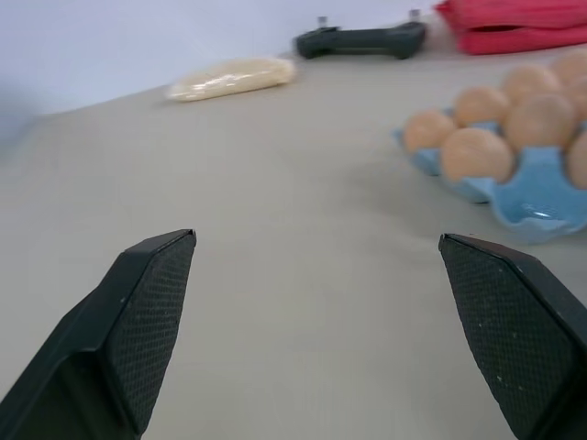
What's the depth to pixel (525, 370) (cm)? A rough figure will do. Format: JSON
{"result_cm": 7}
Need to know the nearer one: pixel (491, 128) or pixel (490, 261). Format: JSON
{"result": "pixel (490, 261)"}
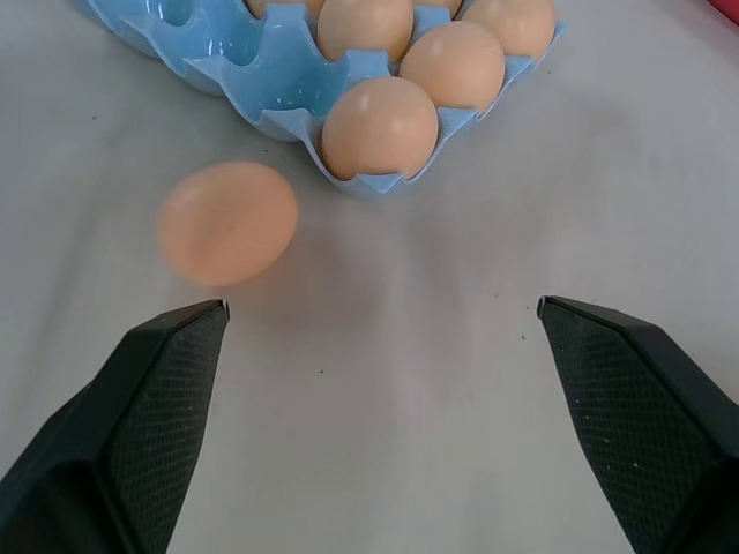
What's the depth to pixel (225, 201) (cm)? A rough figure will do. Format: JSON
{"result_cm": 14}
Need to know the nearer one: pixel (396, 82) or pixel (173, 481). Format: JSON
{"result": "pixel (173, 481)"}
